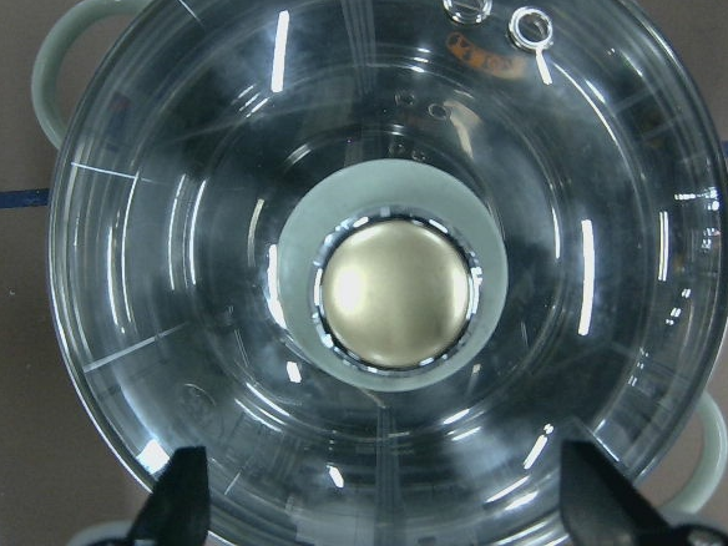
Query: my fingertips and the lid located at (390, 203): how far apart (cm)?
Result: 7.1 cm.
